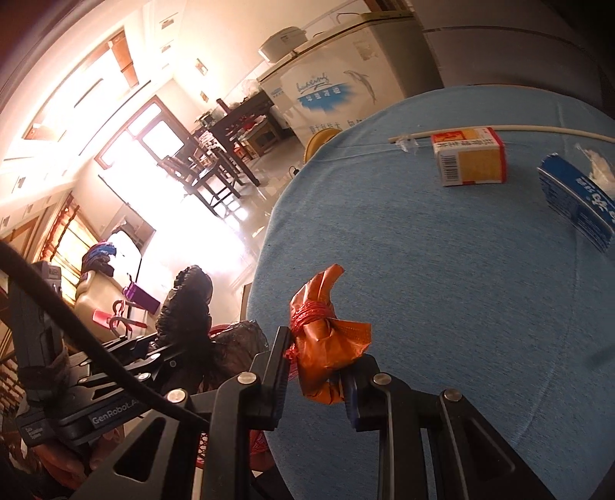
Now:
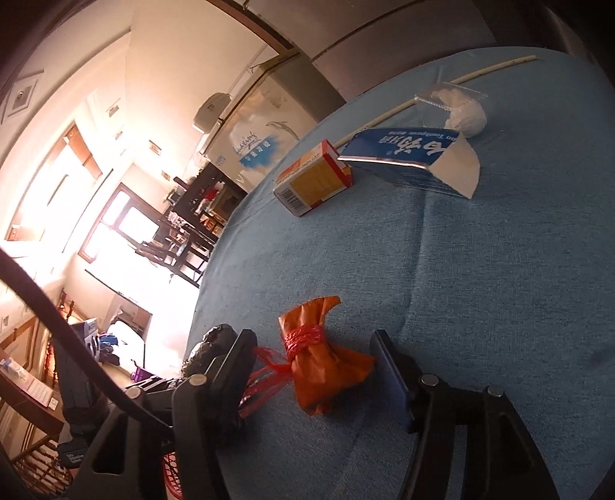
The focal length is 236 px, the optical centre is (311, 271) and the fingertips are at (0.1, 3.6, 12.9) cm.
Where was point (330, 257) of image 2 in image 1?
[502, 248]
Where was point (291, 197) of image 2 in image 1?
[452, 165]
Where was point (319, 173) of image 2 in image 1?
[488, 158]
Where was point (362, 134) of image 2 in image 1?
[556, 159]
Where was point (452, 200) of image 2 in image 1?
[592, 248]
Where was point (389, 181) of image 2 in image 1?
[551, 203]
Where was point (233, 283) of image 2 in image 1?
[346, 228]
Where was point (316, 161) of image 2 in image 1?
[491, 147]
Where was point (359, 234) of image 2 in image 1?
[530, 239]
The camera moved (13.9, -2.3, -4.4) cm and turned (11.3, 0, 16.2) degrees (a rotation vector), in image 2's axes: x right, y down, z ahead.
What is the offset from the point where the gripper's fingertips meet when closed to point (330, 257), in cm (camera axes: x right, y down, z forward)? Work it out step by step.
In image 1: (502, 248)
Lens distortion: too large to triangulate
Depth by eye ~ 20.1 cm
Right of the camera = (x - centre x) * depth / focal length = (330 - 311) * 20.1 / 236 = 1.6 cm
Down from the camera = (y - centre y) * depth / focal length = (257 - 271) * 20.1 / 236 = -1.2 cm
From the fingertips = (right, down, depth) - fingertips = (1.6, -1.2, 20.1) - (0.1, 3.6, 12.9) = (1.5, -4.8, 7.2) cm
Between the fingers? no
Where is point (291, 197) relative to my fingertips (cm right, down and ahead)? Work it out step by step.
In image 1: (452, 165)
Lens distortion: too large to triangulate
Depth by eye ~ 26.4 cm
Right of the camera ~ -2.3 cm
Down from the camera ~ -8.6 cm
From the fingertips = (right, down, depth) - fingertips = (-2.3, -8.6, 26.4) - (0.1, 3.6, 12.9) = (-2.4, -12.2, 13.5) cm
Between the fingers? no
